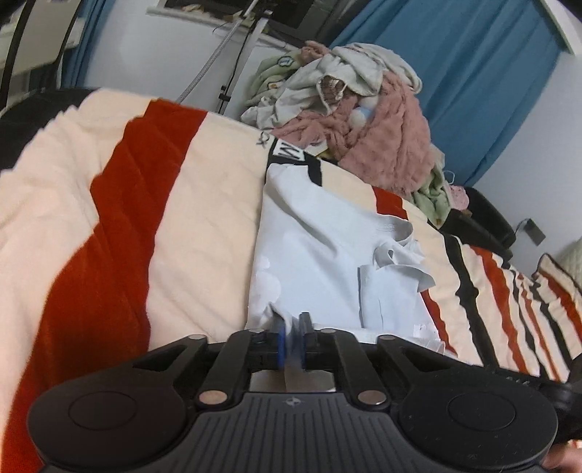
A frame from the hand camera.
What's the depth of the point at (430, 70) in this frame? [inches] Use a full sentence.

The point at (430, 70) sits 46.5 inches from the camera.

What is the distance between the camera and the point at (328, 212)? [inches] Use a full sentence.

Relative to the camera, the point at (328, 212) sits at a depth of 11.6 inches.

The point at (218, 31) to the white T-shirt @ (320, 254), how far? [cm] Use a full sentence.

Between the point at (218, 31) and the white T-shirt @ (320, 254), the distance is 143.5 centimetres.

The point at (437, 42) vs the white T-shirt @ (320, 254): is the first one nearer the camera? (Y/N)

N.

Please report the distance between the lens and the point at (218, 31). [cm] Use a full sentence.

The z-distance from the camera to the point at (218, 31) is 100.2 centimetres.

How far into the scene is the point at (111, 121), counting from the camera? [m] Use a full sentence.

The camera sees the point at (111, 121) at a depth of 0.254 metres.

